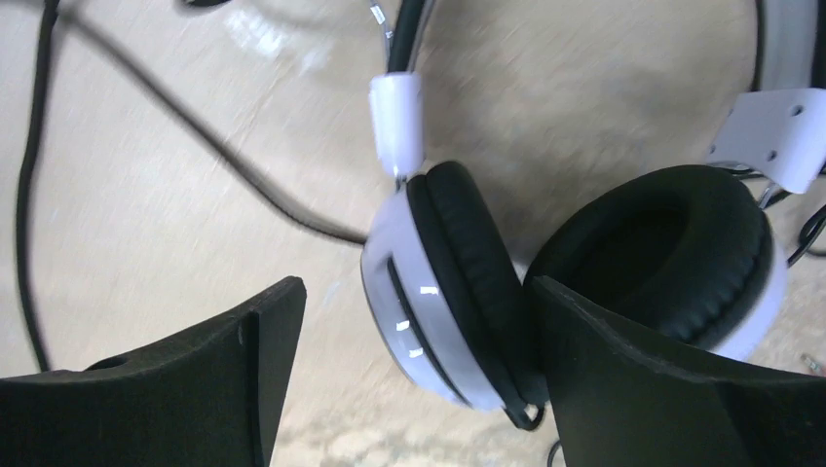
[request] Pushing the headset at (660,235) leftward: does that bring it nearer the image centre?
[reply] yes
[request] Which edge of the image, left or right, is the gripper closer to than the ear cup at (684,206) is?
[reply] left
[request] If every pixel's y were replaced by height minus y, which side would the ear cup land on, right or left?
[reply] right
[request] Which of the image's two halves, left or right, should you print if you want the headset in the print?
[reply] right
